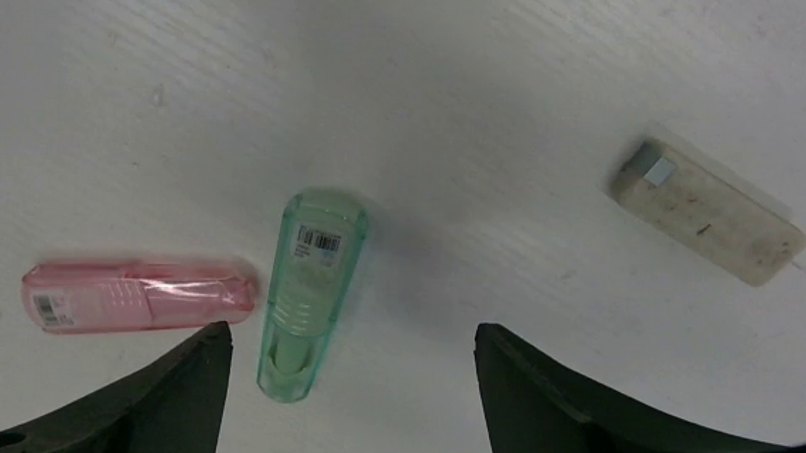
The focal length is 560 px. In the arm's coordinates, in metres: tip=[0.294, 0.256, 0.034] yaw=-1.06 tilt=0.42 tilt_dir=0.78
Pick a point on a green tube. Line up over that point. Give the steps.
Green tube: at (310, 293)
Where the gripper would land: (368, 262)
Error right in the picture: about -0.019 m
Error up in the picture: about -0.008 m
Picture right, in the arm's axes = (cos(yaw), sin(yaw)) = (cos(-1.06), sin(-1.06)) = (0.489, -0.872)
Picture up, in the arm's axes = (-sin(yaw), cos(yaw)) = (0.872, 0.489)
Move = error right * picture right + error up * picture up = -0.019 * (0.489, -0.872) + (-0.008) * (0.872, 0.489) = (-0.016, 0.013) m
Target = tip + move = (0.294, 0.256) + (-0.016, 0.013) = (0.278, 0.269) m
Length of the move = sqrt((-0.016)^2 + 0.013^2) = 0.021 m
Already lined up (within 0.02 m)? 0.021 >= 0.02, so no
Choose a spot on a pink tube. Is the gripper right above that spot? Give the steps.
Pink tube: at (137, 297)
Where the gripper would land: (368, 262)
Error right in the picture: about -0.081 m
Error up in the picture: about -0.014 m
Picture right, in the arm's axes = (cos(yaw), sin(yaw)) = (cos(-1.06), sin(-1.06)) = (0.489, -0.872)
Picture up, in the arm's axes = (-sin(yaw), cos(yaw)) = (0.872, 0.489)
Move = error right * picture right + error up * picture up = -0.081 * (0.489, -0.872) + (-0.014) * (0.872, 0.489) = (-0.052, 0.064) m
Target = tip + move = (0.294, 0.256) + (-0.052, 0.064) = (0.242, 0.320) m
Length of the move = sqrt((-0.052)^2 + 0.064^2) = 0.082 m
Lined up (within 0.02 m)? 0.082 >= 0.02, so no
